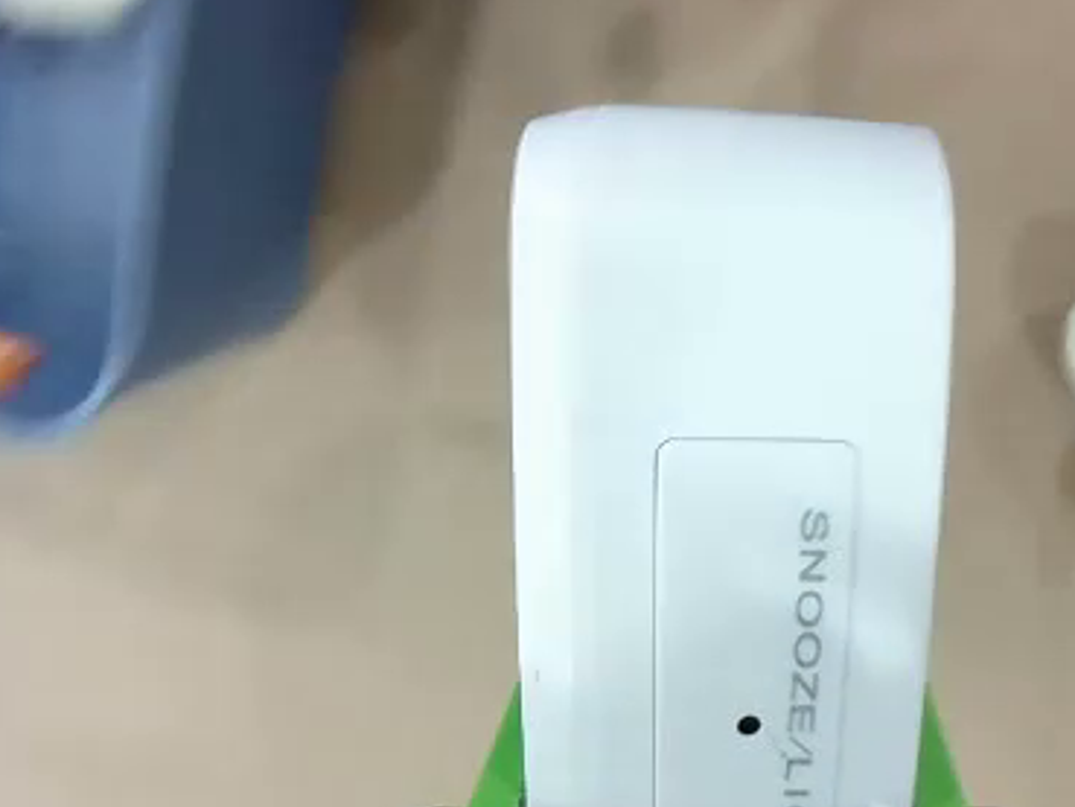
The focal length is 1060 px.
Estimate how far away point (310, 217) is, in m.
0.266
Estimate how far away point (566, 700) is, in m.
0.112
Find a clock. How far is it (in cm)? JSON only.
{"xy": [729, 624], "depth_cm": 11.0}
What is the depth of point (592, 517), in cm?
10.7
